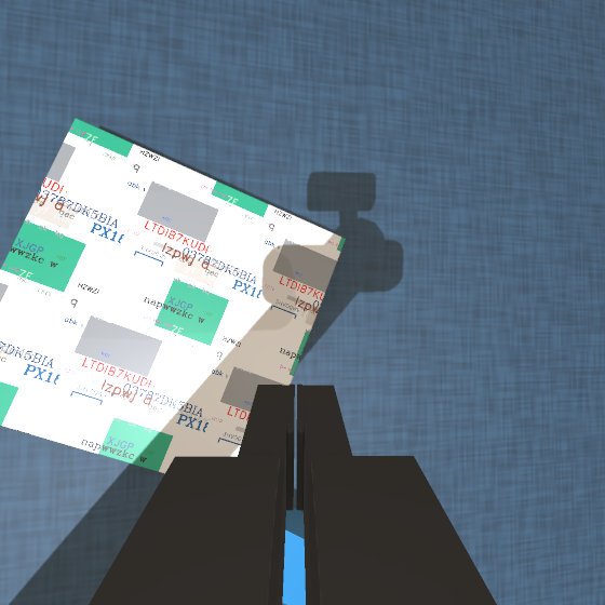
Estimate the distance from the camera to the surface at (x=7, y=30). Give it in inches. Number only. 9.1
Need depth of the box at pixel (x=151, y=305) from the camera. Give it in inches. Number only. 8.6
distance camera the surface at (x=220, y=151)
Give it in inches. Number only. 10.0
